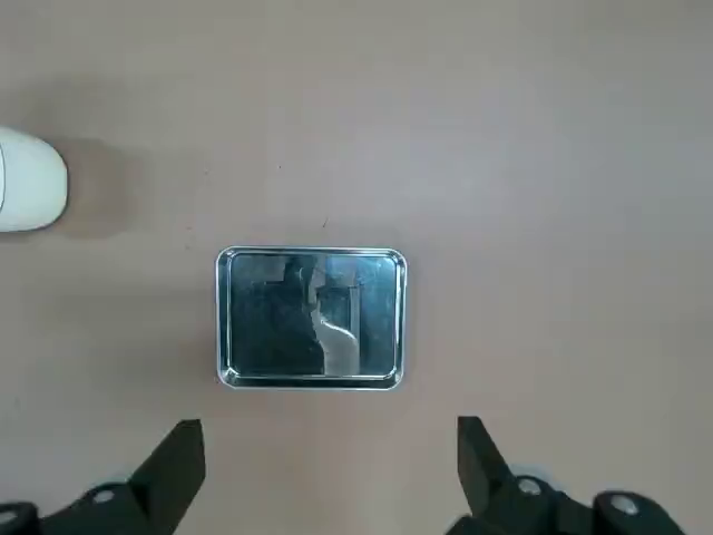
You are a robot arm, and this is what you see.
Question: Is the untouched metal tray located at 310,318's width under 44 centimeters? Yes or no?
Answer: Yes.

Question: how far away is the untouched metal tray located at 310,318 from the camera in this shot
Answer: The untouched metal tray located at 310,318 appears at a camera distance of 617 millimeters.

